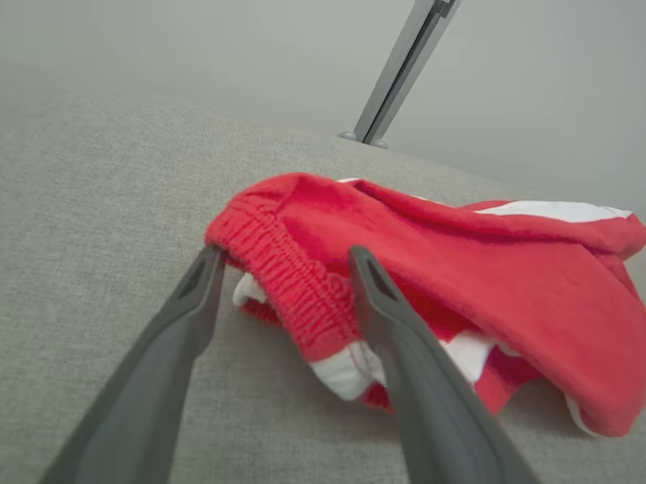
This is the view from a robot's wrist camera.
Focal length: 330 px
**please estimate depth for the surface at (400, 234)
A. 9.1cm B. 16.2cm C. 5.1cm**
B

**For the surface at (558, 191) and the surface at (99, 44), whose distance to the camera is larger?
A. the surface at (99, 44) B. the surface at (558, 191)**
B

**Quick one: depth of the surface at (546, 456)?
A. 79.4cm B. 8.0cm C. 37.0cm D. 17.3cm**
D

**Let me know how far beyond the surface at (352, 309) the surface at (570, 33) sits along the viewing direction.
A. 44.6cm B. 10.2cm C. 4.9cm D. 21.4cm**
A

